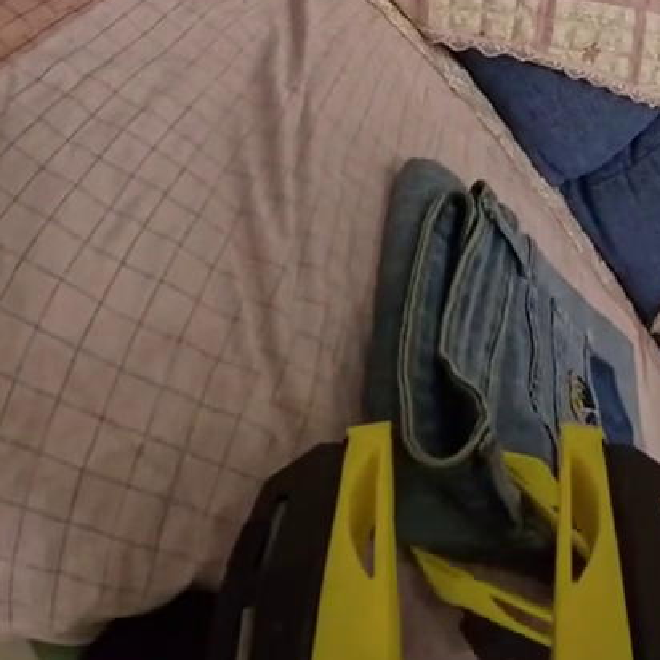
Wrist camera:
- Hey, which is nearer the camera, the surface at column 157, row 295 or the surface at column 367, row 63?
- the surface at column 157, row 295
- I want to know how far the surface at column 571, row 197 is from the camera. Use millimeters. Write numbers in words.
- nine hundred twenty-three millimetres
- I'd like to know which is nearer the camera: the surface at column 236, row 231 or the surface at column 201, row 510.
- the surface at column 201, row 510
- Tell me the distance between the surface at column 393, row 285 and the surface at column 157, row 295. Use millimeters. Write numbers in words.
- one hundred seventy millimetres
- Depth reading at the surface at column 393, row 285? Use millimeters. Write numbers in words.
- three hundred thirty-seven millimetres
- How far away from the viewer does the surface at column 369, row 104 sit? Use millimeters. Write numbers in words.
- four hundred fifty-one millimetres
